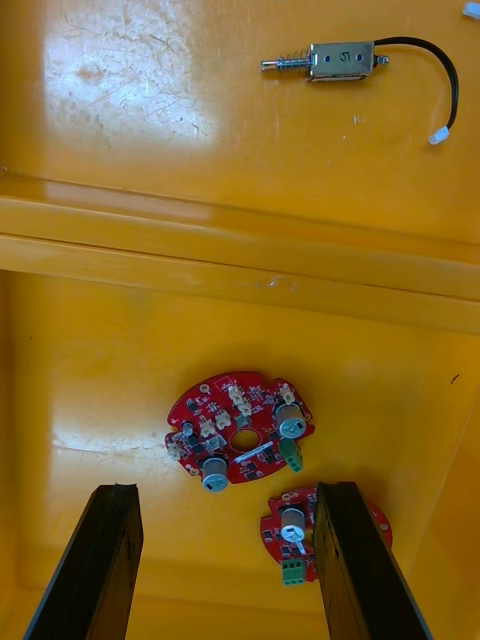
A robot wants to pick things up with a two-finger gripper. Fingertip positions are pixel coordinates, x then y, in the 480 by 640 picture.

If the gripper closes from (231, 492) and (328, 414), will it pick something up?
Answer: Yes

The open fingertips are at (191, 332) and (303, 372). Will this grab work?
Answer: No

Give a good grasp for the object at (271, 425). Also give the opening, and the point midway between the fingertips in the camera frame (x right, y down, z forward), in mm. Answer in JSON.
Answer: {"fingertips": [[237, 356], [286, 470]], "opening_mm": 90, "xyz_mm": [21, 68, 251]}

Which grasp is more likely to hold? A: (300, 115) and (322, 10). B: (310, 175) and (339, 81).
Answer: A

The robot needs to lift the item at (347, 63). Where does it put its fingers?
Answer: [[312, 107], [316, 24]]

